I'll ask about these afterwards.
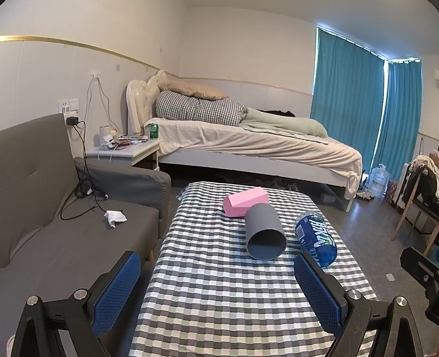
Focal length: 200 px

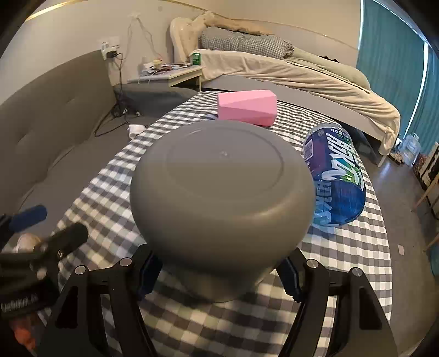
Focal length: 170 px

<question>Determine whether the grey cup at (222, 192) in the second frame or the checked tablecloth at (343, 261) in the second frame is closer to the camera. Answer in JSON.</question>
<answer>{"answer": "grey cup"}</answer>
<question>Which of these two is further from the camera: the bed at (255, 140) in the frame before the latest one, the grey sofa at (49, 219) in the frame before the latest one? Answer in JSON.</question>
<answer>{"answer": "bed"}</answer>
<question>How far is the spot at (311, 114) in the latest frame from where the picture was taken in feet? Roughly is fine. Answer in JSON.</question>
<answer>{"answer_ft": 1}</answer>
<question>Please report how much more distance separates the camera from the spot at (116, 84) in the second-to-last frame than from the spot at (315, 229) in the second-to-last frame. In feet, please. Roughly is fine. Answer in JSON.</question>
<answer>{"answer_ft": 3}</answer>
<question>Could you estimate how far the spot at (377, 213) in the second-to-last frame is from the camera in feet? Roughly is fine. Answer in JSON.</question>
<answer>{"answer_ft": 5}</answer>
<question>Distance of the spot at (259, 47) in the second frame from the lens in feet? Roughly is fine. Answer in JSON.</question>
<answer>{"answer_ft": 3}</answer>
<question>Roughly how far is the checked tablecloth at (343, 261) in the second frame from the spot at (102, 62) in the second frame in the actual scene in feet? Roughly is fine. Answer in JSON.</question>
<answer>{"answer_ft": 4}</answer>
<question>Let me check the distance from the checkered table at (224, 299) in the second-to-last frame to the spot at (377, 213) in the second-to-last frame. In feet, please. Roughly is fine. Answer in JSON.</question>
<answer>{"answer_ft": 8}</answer>
